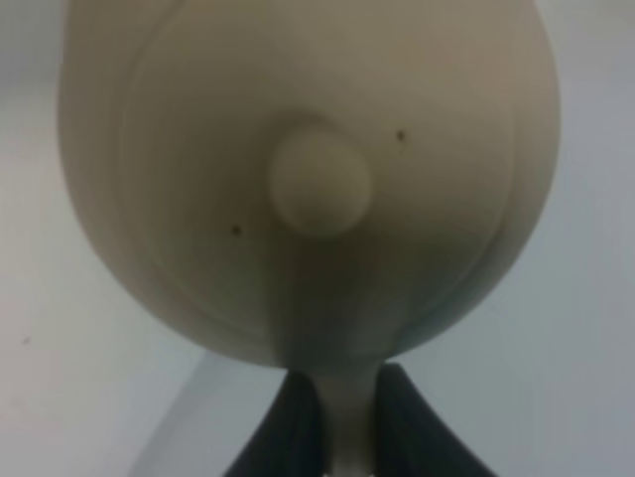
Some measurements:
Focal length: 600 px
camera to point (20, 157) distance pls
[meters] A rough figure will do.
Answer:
Point (20, 157) sits about 0.19 m away.
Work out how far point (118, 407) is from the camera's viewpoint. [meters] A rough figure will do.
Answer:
Maybe 0.49 m.
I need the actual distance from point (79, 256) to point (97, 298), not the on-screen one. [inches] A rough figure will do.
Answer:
About 2 in, straight-line.
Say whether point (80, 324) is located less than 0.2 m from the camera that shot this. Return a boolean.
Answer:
false
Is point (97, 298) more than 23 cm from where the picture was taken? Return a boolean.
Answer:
true
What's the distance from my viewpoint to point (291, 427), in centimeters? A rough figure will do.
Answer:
About 9 cm.
